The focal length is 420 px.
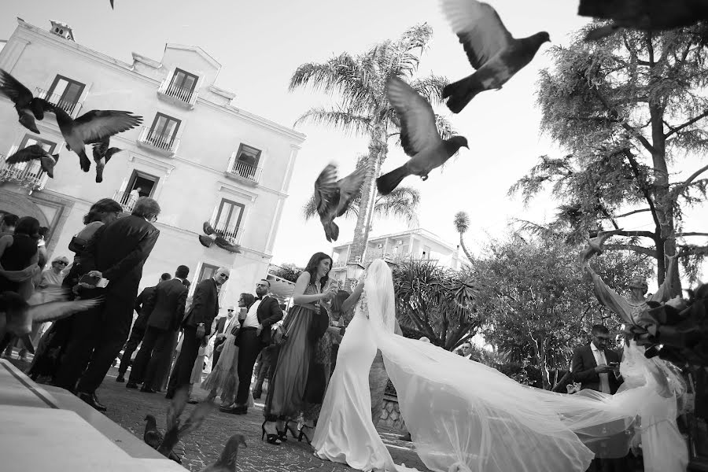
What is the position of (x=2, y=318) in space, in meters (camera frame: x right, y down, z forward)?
(-2.87, 0.68, 3.42)

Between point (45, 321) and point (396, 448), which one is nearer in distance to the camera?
point (45, 321)

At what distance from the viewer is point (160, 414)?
12.6ft

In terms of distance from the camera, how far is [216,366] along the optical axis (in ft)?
21.7

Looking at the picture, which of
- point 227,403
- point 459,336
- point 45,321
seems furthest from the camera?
point 459,336

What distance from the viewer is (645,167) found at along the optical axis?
1056 cm

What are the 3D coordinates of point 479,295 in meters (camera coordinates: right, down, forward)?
(4.53, 2.14, 15.12)

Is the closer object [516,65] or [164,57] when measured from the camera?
[516,65]

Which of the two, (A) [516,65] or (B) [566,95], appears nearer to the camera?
(A) [516,65]

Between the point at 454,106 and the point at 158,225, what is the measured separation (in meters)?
21.0

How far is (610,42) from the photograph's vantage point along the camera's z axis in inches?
386

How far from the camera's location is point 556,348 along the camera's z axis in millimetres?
13086

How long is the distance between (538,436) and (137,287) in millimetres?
3611

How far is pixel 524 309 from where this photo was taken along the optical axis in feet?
44.1

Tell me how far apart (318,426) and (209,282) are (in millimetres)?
2724

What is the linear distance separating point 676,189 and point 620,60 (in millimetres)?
3779

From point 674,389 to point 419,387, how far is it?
211 centimetres

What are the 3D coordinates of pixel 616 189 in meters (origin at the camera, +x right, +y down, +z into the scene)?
(6.74, -1.18, 10.77)

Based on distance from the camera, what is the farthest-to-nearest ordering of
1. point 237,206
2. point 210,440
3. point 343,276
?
1. point 343,276
2. point 237,206
3. point 210,440

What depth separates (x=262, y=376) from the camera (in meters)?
7.54

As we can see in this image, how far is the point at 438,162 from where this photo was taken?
175 cm

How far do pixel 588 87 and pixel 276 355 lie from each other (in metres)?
10.8

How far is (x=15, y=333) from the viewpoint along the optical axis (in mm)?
2467
